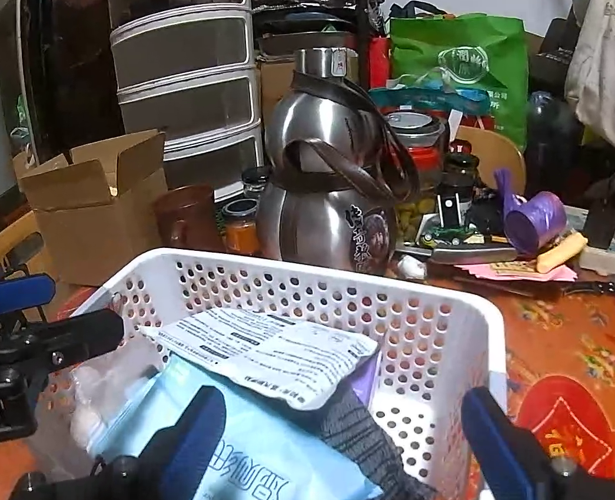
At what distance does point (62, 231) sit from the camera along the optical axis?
453 millimetres

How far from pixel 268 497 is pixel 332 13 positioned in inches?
37.43

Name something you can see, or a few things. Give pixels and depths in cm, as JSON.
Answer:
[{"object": "white printed packet", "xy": [266, 354], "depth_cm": 21.2}, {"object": "purple cup", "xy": [537, 222], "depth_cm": 41.6}, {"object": "light blue pack", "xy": [260, 490], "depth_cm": 15.2}, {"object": "white perforated basket", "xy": [325, 272], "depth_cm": 26.8}]

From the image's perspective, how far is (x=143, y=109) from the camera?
1.588 feet

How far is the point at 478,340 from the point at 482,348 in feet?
0.038

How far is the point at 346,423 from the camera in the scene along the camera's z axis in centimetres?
18.8

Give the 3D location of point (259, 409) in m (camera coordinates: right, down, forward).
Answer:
(-0.028, 0.087, 0.185)

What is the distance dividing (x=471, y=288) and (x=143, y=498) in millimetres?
439

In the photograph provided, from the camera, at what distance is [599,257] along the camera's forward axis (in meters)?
0.423

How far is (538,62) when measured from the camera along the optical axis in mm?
794

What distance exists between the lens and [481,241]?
46.0cm

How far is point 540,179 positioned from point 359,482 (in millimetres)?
985

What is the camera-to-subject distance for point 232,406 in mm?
184

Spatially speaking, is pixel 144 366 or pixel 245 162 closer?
pixel 144 366

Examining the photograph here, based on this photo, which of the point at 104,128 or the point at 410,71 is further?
the point at 104,128

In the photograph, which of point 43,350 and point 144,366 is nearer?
point 43,350

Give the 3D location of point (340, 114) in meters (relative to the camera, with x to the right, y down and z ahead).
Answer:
(0.029, -0.130, 0.328)

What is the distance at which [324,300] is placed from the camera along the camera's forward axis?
0.920 feet
